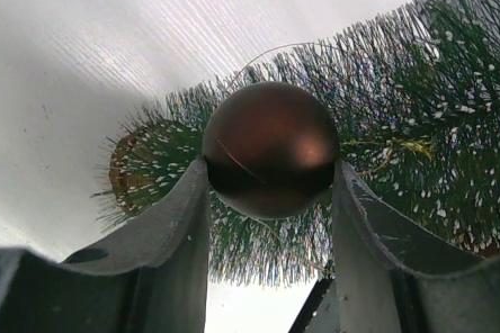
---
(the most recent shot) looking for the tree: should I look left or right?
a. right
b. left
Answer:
a. right
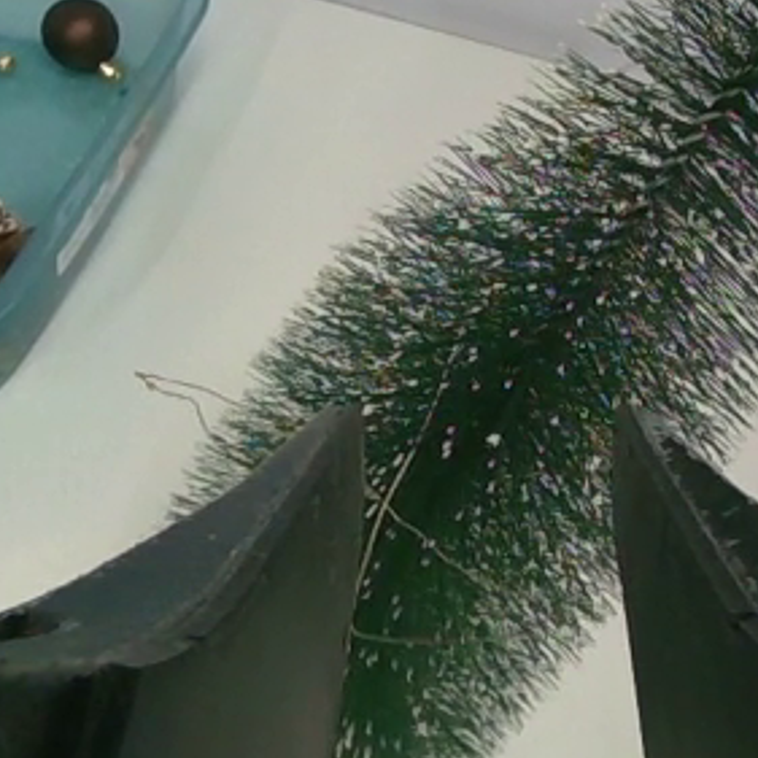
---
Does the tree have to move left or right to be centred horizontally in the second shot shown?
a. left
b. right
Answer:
a. left
